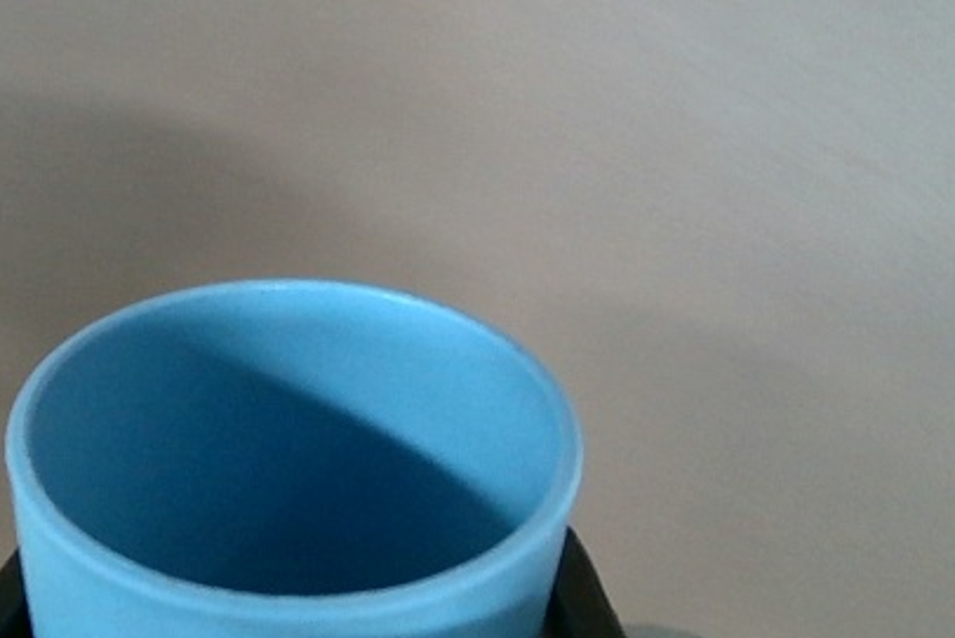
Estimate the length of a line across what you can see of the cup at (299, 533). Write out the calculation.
Physical span ≈ 6.4 cm
Edge pixels: (19, 533), (563, 533)
Apparent span = 563 - 19 = 544 px
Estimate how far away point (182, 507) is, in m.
0.155
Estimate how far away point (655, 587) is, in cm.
31.0
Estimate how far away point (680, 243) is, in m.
0.281
